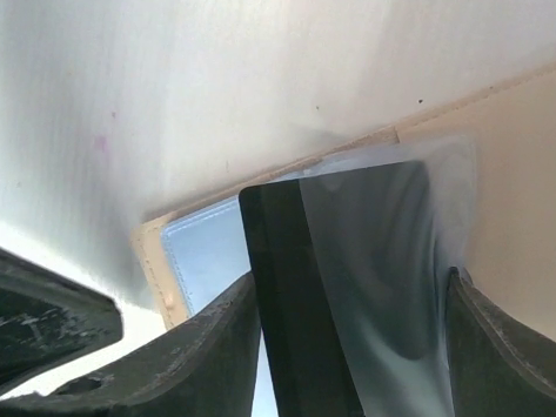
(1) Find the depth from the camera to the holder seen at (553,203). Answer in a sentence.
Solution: That's 13.1 cm.
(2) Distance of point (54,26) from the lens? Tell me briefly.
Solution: Close to 19.8 cm.
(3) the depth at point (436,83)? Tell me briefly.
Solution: Roughly 14.2 cm from the viewpoint.
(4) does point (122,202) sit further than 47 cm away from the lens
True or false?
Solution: false
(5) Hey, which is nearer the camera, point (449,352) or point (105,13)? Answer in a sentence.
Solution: Point (449,352) is nearer the lens.
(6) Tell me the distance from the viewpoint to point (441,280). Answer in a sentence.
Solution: Its depth is about 13.8 cm.
